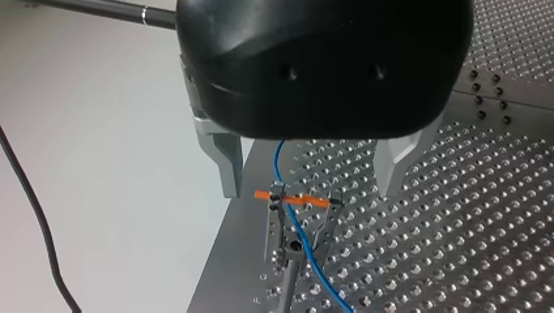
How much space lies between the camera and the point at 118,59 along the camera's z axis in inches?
65.30

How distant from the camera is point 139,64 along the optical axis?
5.377 feet

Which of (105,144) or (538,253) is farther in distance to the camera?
(105,144)

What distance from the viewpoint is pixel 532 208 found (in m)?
0.397

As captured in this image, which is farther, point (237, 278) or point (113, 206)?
point (113, 206)

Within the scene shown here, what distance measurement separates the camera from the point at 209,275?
323 mm

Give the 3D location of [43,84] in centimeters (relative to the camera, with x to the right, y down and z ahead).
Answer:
(-92.2, -32.9, 154.5)

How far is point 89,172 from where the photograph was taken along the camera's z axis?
122.3 cm

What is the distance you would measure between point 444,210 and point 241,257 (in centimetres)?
20.3

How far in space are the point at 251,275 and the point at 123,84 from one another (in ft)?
4.659

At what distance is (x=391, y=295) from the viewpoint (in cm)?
32.2

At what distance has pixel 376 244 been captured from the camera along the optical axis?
0.354 meters

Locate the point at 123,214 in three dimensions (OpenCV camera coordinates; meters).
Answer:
(-0.441, 0.128, 1.112)

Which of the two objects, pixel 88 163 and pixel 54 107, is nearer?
pixel 88 163

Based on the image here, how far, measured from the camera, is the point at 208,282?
0.319m

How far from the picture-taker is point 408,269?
340mm

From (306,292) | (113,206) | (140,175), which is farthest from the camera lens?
(140,175)

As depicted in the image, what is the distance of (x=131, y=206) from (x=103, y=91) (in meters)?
0.600

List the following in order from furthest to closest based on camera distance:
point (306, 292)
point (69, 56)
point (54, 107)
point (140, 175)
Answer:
point (69, 56) > point (54, 107) > point (140, 175) > point (306, 292)

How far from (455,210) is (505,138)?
141 millimetres

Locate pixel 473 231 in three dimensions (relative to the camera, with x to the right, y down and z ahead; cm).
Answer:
(17.9, 5.9, 37.1)

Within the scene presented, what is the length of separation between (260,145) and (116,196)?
0.864 m

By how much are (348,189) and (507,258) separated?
0.153 meters
